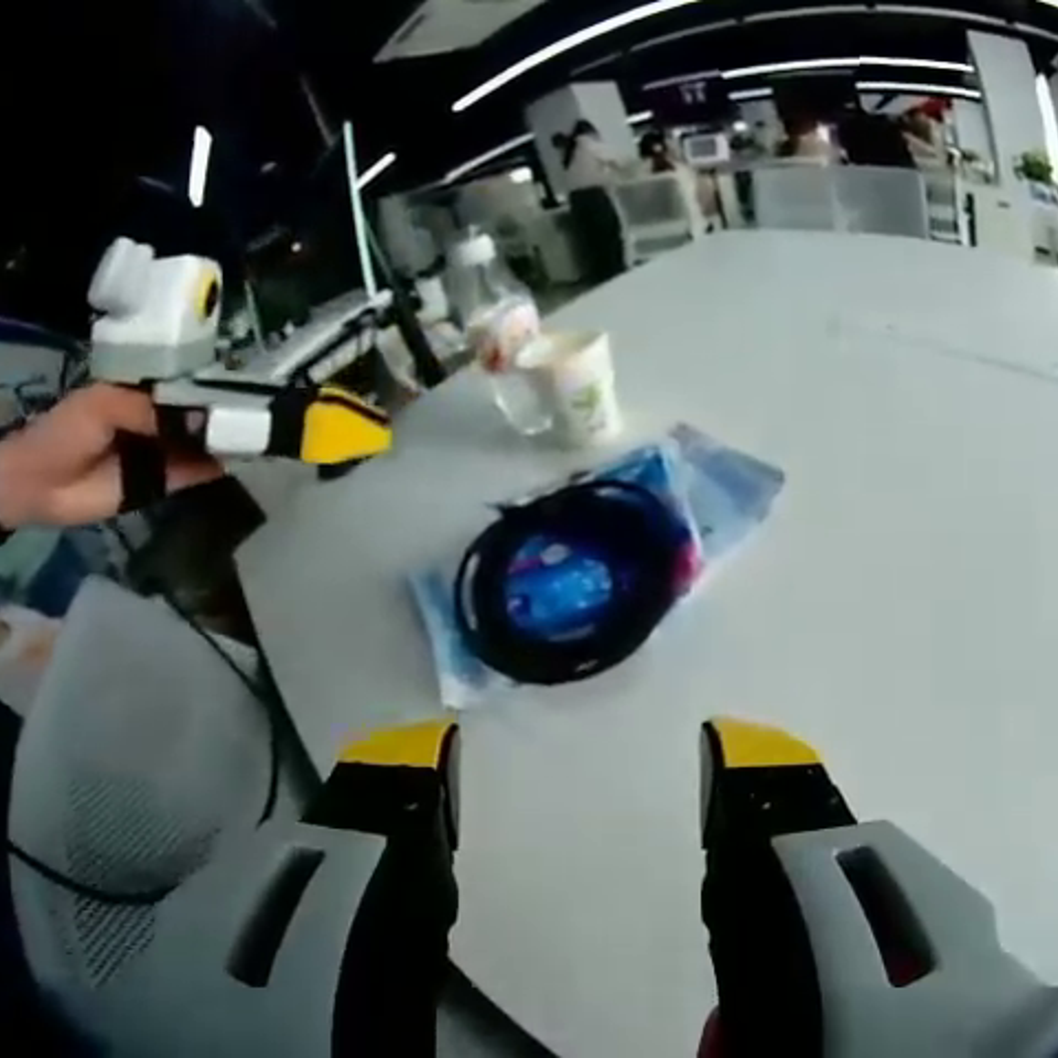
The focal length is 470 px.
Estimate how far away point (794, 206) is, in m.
0.81
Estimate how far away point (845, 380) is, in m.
0.33
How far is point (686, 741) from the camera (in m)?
0.17
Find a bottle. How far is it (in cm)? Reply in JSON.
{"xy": [494, 309], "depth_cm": 33.9}
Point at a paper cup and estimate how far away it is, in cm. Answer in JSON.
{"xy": [569, 364], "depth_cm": 31.2}
